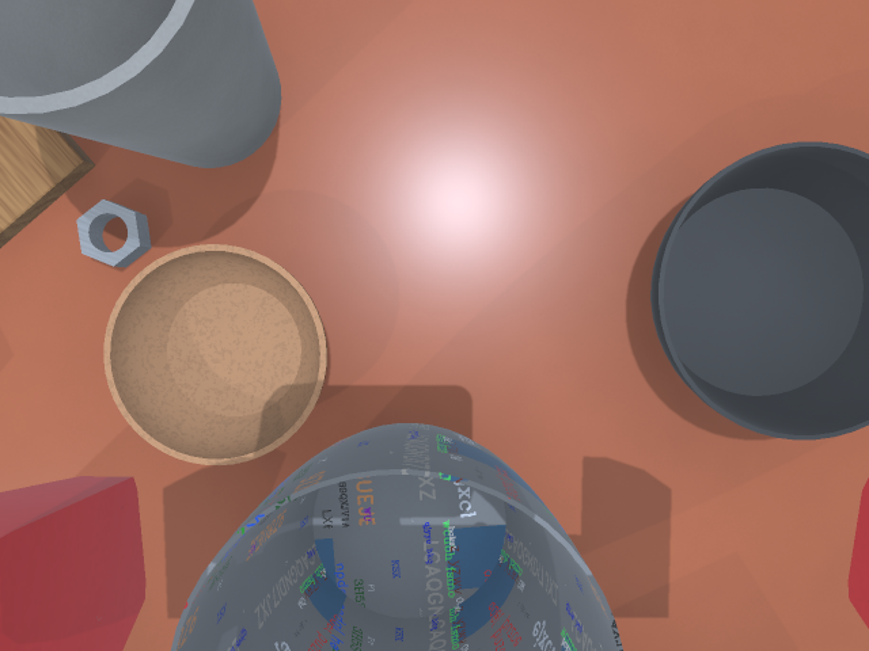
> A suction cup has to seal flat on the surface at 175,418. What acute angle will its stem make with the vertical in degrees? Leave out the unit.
60
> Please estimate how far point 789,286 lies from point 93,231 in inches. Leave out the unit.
9.2
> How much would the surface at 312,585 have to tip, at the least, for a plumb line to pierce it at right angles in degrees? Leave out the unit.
78
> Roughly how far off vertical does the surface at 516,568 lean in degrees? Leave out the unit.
11
